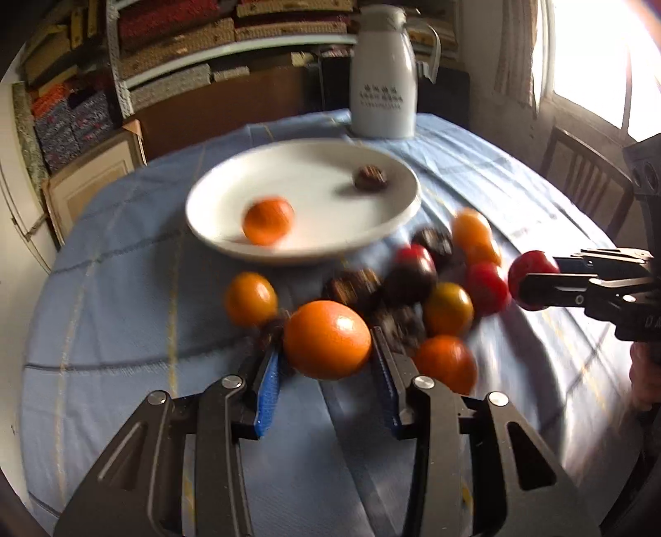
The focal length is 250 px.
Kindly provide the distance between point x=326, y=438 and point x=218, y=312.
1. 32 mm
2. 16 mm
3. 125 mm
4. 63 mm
3.
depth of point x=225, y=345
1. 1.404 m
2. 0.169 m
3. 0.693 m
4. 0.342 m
2.
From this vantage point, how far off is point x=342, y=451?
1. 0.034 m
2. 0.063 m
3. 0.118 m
3.
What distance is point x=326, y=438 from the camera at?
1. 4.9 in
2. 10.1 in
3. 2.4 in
1.
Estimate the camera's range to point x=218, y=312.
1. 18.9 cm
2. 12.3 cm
1.
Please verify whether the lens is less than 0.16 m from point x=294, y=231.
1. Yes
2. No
2.
